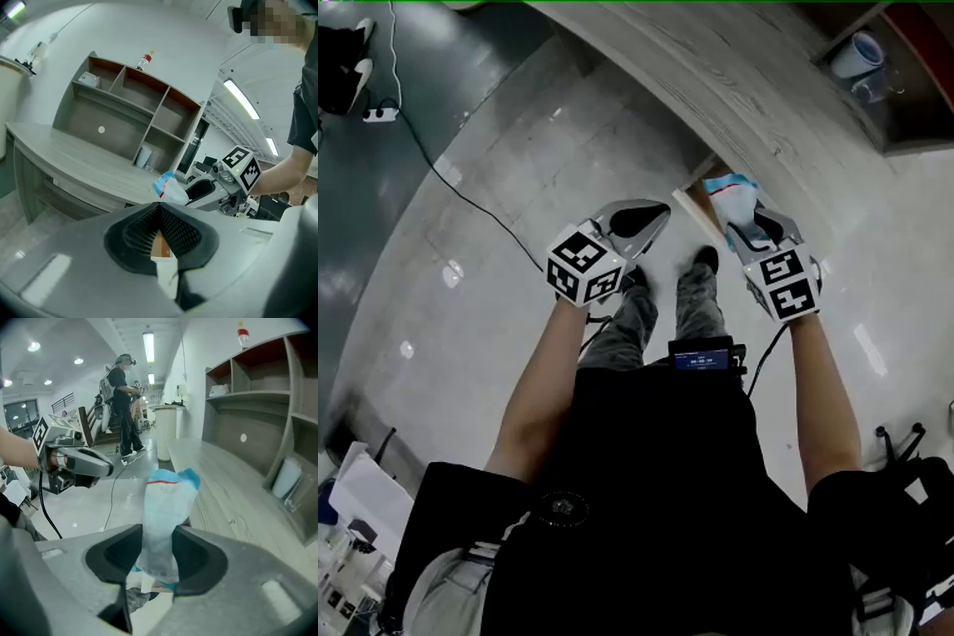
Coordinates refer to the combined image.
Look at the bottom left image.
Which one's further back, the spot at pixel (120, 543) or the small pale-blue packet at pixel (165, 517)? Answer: the small pale-blue packet at pixel (165, 517)
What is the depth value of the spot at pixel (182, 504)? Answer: 3.9 in
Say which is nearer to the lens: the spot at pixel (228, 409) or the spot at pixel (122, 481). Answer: the spot at pixel (228, 409)
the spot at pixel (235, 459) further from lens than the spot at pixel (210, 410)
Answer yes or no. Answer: no
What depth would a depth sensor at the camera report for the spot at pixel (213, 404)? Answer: 22.7 in
